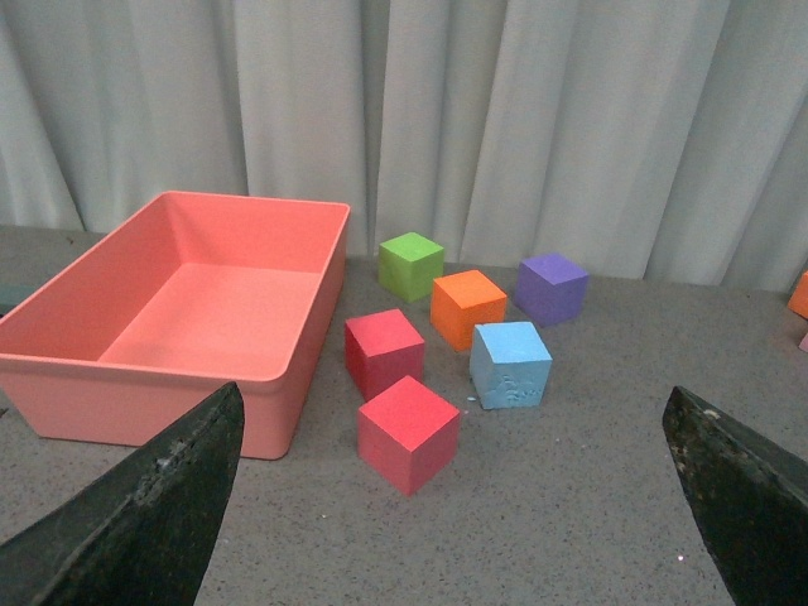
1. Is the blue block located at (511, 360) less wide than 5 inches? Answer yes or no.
yes
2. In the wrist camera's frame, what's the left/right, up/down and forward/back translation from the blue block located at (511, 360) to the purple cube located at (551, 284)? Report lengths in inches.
right: 2.8 inches, up: 3.0 inches and forward: 4.7 inches
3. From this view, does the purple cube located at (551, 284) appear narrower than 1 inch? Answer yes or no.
no
